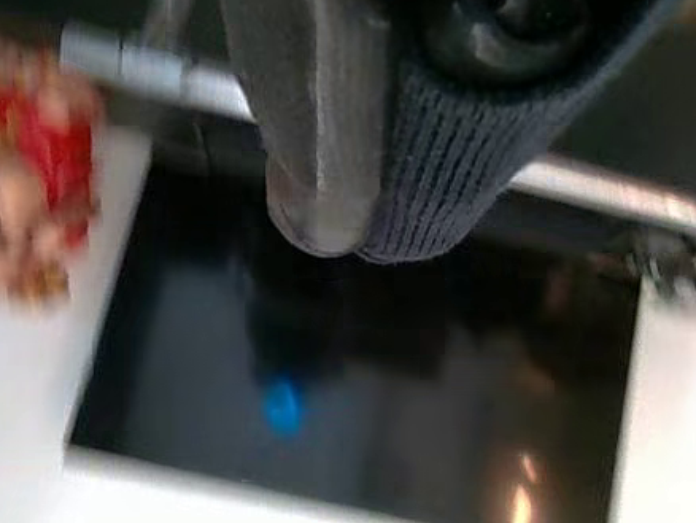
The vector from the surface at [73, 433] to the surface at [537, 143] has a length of 1070 mm.
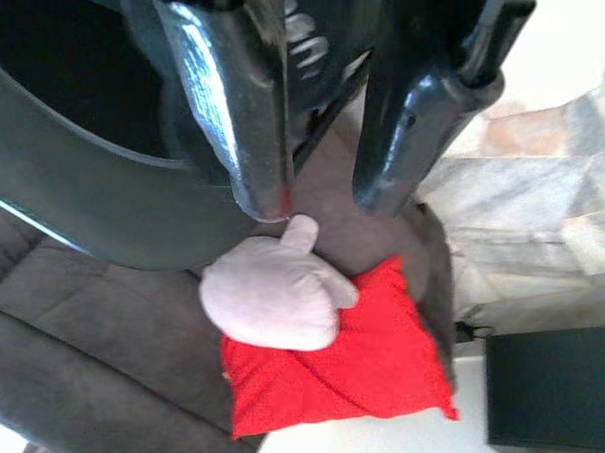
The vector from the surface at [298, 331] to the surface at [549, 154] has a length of 701 mm.
